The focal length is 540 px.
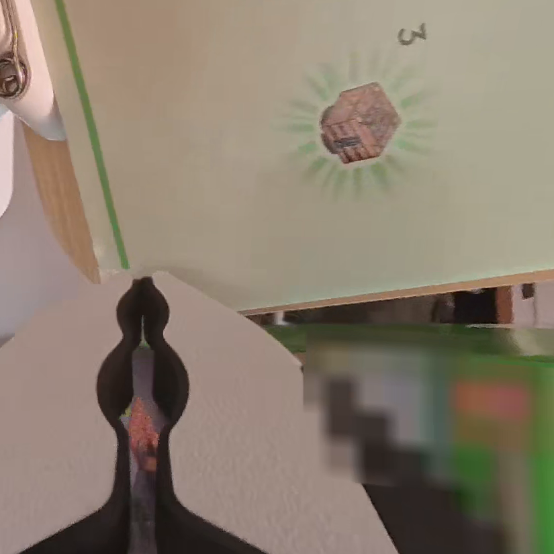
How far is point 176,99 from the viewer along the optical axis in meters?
0.14

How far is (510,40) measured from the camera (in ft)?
0.43

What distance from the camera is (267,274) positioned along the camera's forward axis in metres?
0.14

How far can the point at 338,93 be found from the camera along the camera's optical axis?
0.14m

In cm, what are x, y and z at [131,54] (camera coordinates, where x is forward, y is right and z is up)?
(13.6, -3.9, 5.7)

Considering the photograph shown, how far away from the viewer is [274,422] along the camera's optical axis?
3.35 inches

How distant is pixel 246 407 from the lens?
87mm

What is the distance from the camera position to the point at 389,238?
14.1 centimetres

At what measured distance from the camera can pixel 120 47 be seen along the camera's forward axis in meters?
0.14

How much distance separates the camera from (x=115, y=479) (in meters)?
0.07
